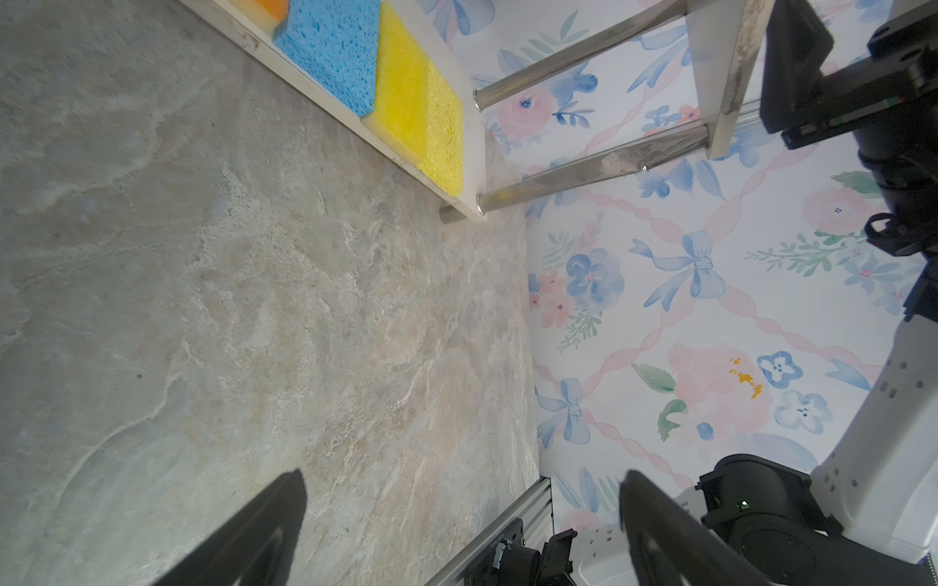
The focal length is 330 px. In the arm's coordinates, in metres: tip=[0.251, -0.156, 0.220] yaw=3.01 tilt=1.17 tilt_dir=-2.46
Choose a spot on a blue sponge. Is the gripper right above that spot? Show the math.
Blue sponge: at (327, 33)
Spot straight below the gripper: (162, 444)
Error right in the image ≈ 0.018 m
Error up in the image ≈ 0.268 m
Image right, in the arm's axes = (cos(yaw), sin(yaw)) = (cos(3.01), sin(3.01)) = (-0.991, 0.131)
Image up, in the arm's axes = (-sin(yaw), cos(yaw)) = (-0.131, -0.991)
Move = error right × image right + error up × image up = 0.018 × (-0.991, 0.131) + 0.268 × (-0.131, -0.991) = (-0.053, -0.263) m
New position = tip + move = (0.251, -0.156) + (-0.053, -0.263) = (0.198, -0.419) m
Length of the move = √((-0.053)² + (-0.263)²) = 0.268 m
Lined up (within 0.02 m)? 0.268 ≥ 0.02, so no
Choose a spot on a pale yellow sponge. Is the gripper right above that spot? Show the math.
Pale yellow sponge: at (441, 165)
Spot straight below the gripper: (162, 444)
Error right in the image ≈ 0.166 m
Error up in the image ≈ 0.255 m
Image right, in the arm's axes = (cos(yaw), sin(yaw)) = (cos(3.01), sin(3.01)) = (-0.991, 0.131)
Image up, in the arm's axes = (-sin(yaw), cos(yaw)) = (-0.131, -0.991)
Move = error right × image right + error up × image up = 0.166 × (-0.991, 0.131) + 0.255 × (-0.131, -0.991) = (-0.198, -0.231) m
New position = tip + move = (0.251, -0.156) + (-0.198, -0.231) = (0.053, -0.387) m
Length of the move = √((-0.198)² + (-0.231)²) = 0.304 m
Lined up (within 0.02 m)? 0.304 ≥ 0.02, so no
